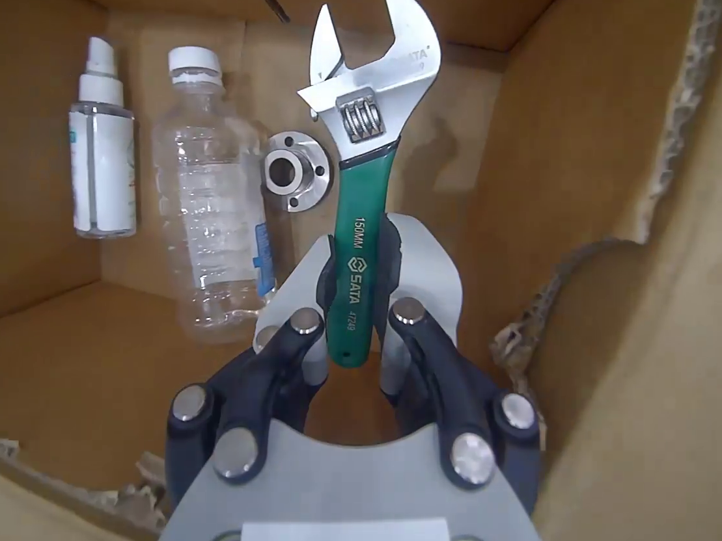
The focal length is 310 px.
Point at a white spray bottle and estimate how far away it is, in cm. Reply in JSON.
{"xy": [103, 169], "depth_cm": 21.5}
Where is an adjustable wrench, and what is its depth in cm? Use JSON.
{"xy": [374, 103], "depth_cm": 9.6}
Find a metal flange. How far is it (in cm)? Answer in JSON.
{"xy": [299, 169], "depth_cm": 20.3}
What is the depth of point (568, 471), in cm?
7.0
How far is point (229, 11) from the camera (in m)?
0.198
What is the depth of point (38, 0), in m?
0.175
